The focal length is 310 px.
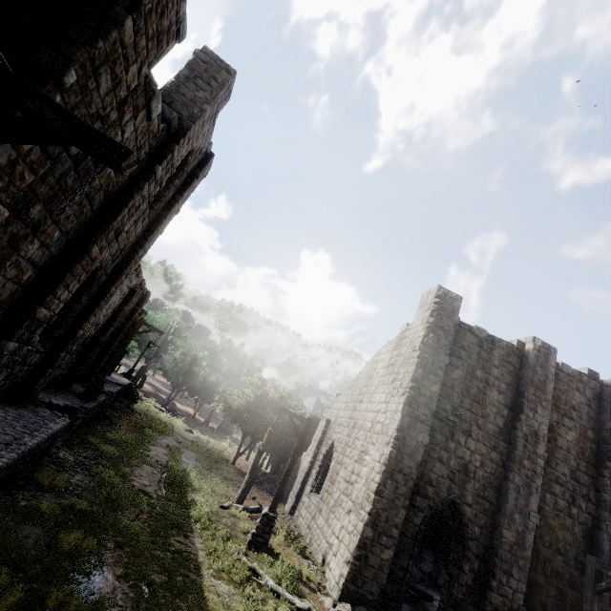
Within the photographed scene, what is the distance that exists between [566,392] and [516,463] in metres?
4.58

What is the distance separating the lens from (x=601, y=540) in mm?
11875

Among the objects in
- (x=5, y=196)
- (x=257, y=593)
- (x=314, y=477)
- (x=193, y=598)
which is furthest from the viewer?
(x=314, y=477)

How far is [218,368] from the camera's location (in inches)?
2562

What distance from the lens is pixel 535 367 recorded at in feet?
44.3

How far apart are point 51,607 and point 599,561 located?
14564 millimetres

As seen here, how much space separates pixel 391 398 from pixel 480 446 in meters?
3.88

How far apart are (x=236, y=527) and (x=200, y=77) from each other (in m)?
16.6

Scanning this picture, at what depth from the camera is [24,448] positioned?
7305 millimetres

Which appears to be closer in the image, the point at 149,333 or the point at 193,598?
the point at 193,598

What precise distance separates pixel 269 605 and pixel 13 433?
7.98 m

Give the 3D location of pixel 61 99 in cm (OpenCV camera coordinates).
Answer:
(-355, -299, 444)

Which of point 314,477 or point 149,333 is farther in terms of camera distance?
point 149,333

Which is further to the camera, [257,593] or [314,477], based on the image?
[314,477]

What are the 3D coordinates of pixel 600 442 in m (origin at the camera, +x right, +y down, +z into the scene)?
(12.98, 6.02, 13.42)

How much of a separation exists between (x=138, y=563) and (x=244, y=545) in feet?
14.4

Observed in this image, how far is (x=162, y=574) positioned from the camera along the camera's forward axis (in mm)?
6977

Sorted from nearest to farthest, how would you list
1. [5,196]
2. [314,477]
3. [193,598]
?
1. [5,196]
2. [193,598]
3. [314,477]

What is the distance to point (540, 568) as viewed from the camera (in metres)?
11.4

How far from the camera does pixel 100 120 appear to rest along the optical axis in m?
5.98

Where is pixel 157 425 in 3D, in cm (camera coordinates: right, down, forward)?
(-1184, 955, 2436)

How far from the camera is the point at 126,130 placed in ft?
23.0

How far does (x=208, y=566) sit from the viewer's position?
26.8 ft
